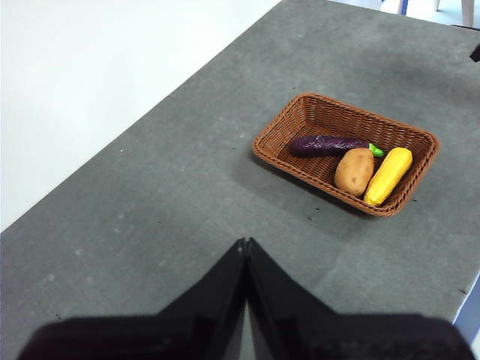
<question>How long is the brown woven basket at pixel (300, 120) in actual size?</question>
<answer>287 mm</answer>
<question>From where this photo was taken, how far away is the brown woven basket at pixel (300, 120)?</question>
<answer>725 mm</answer>
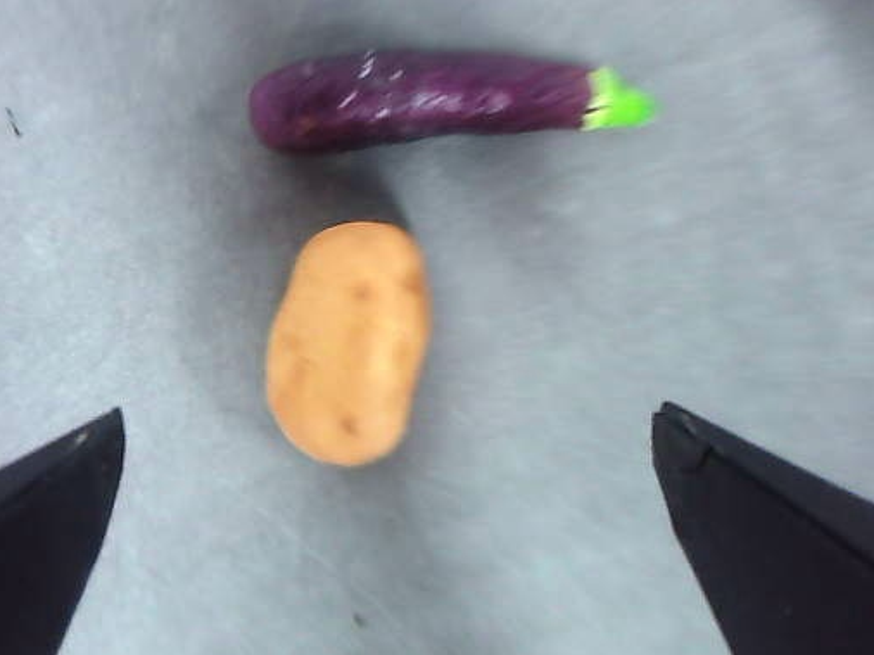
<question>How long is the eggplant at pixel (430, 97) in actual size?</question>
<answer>156 mm</answer>
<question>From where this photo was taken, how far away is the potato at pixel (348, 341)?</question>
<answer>281 mm</answer>
